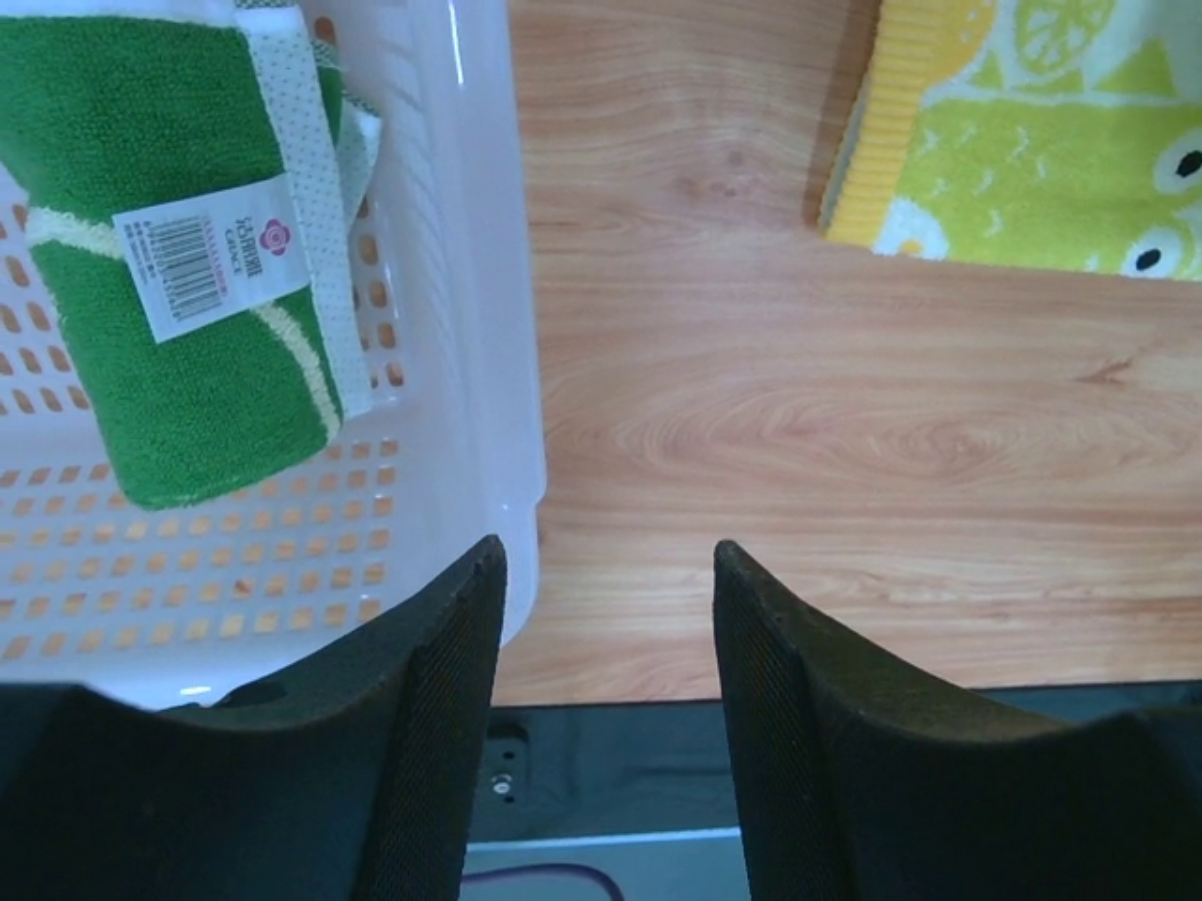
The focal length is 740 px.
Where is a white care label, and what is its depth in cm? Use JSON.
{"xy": [218, 254], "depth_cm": 17.9}
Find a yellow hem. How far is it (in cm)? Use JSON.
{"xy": [908, 32], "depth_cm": 22.1}
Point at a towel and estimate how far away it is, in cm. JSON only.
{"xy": [139, 104], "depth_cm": 16.4}
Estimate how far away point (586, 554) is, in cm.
33.8
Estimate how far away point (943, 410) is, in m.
0.316
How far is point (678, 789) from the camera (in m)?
0.438
